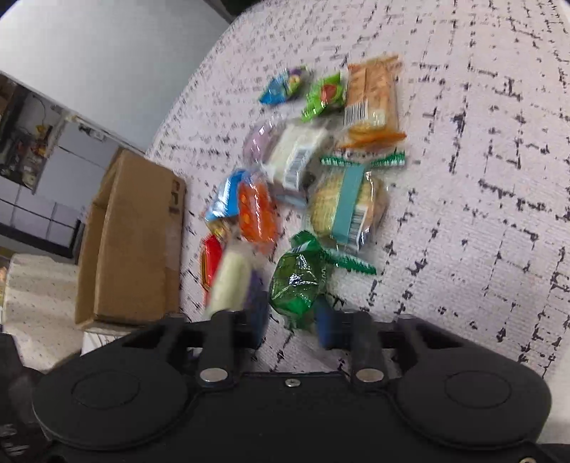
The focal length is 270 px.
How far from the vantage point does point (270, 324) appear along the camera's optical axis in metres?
0.187

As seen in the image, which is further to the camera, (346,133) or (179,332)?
(346,133)

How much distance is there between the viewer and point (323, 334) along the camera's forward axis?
9.5cm

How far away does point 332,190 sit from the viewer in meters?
0.165

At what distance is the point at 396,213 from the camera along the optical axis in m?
0.156

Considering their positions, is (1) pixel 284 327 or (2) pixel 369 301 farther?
(1) pixel 284 327

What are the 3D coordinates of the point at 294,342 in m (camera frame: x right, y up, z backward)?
(0.002, -0.074, -0.172)

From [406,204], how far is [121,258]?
0.827 ft

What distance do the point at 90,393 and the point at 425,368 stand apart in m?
0.080

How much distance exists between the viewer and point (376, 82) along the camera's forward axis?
164 mm

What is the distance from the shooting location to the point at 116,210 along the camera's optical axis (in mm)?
235

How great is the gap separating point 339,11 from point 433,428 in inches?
15.84

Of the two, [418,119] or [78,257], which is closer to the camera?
[418,119]

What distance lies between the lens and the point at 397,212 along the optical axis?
6.14 inches

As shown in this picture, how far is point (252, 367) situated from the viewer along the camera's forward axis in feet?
0.603

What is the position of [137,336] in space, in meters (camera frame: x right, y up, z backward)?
(-0.051, -0.034, -0.072)

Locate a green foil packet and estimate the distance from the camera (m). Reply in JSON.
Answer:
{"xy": [298, 285], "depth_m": 0.134}

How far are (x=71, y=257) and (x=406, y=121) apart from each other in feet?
11.135
